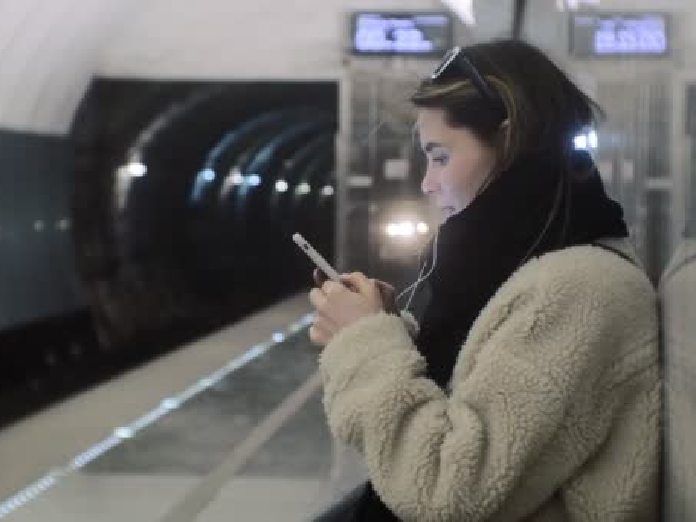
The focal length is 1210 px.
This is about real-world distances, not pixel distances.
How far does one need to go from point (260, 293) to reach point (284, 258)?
4656 millimetres

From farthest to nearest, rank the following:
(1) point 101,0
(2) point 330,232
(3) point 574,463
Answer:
(2) point 330,232, (1) point 101,0, (3) point 574,463

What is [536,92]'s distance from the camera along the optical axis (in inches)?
66.0

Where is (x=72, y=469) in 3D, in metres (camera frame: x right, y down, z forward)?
(-1.36, 1.03, 5.97)

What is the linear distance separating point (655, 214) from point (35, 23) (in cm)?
1052

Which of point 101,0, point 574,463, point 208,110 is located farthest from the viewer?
point 208,110

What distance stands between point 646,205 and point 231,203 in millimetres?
22657

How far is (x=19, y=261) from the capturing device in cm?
1394

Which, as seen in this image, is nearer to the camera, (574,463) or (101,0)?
(574,463)

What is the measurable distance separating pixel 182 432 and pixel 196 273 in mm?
16223

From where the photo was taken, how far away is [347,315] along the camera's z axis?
1.74 m

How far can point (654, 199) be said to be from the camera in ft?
7.68

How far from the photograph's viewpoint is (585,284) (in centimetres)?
151

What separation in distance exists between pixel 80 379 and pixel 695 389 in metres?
11.7

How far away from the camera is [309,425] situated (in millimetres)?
7173

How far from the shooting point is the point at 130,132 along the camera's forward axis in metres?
17.2

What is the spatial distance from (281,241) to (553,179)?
28.1m

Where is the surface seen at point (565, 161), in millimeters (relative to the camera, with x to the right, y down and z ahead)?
(300, -138, 1656)

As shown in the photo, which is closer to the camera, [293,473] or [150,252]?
[293,473]

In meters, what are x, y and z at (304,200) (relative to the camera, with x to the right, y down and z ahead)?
(-1.16, -1.61, 32.12)

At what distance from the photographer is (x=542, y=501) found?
1538 millimetres

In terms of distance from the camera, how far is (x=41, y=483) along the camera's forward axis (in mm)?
5641

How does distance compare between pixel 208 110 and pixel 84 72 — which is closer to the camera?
pixel 84 72
